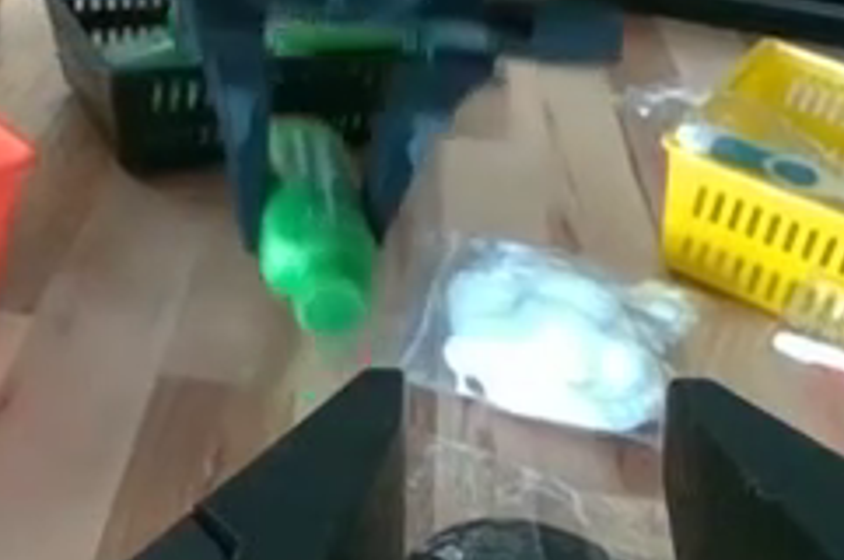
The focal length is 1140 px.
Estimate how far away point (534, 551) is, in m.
0.311
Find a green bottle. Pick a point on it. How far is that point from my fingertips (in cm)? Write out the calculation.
Where the fingertips would meet: at (540, 446), depth ≈ 11.0 cm
Green bottle: at (306, 246), depth ≈ 35.6 cm
Forward = object depth − fingertip depth = 35.6 − 11.0 = 24.6 cm
Right of the fingertips ≈ -5.1 cm
Down from the fingertips ≈ -1.9 cm
Total distance = √(forward² + right² + down²) = √(24.6² + (-5.1)² + (-1.9)²) = 25.2 cm
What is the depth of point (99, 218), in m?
0.419
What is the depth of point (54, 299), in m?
0.376
